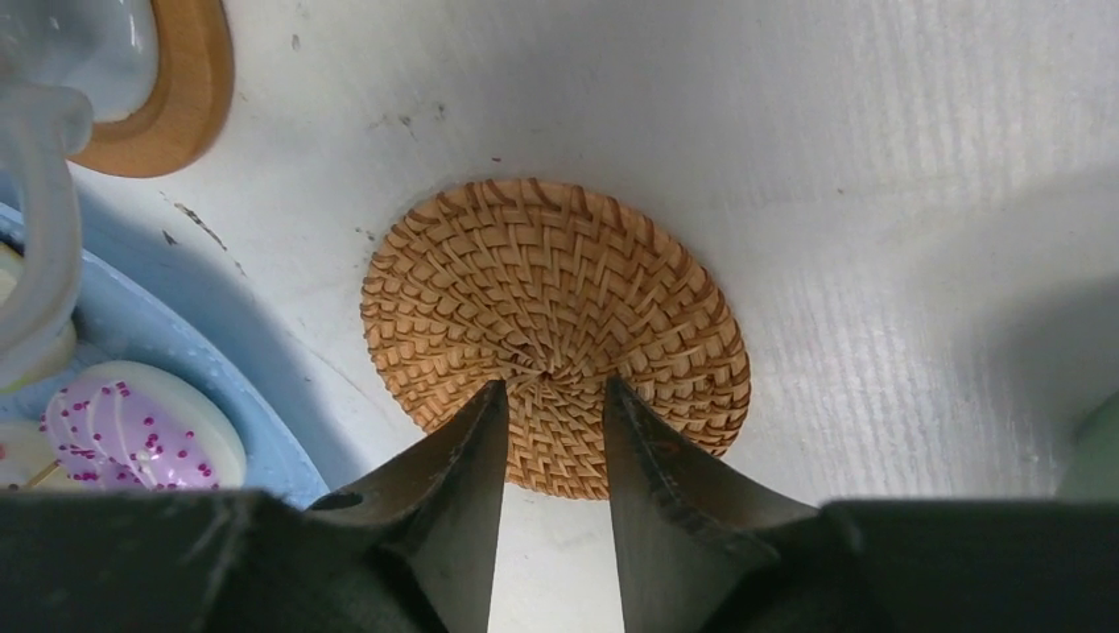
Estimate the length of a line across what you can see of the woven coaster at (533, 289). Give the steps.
Real size ~ 10.4 cm
Opposite edges: (387, 235), (732, 440)
Apparent size = sqrt((732 - 387)**2 + (440 - 235)**2) = 401 px
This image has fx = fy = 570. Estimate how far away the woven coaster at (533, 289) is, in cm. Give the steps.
Distance = focal length * real size / apparent size = 570 * 10.4 / 401 = 14.8 cm
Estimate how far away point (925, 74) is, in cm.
9.6
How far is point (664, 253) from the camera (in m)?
0.127
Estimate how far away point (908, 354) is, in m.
0.128
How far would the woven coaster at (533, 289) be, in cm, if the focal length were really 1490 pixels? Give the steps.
Distance = focal length * real size / apparent size = 1490 * 10.4 / 401 = 38.6 cm
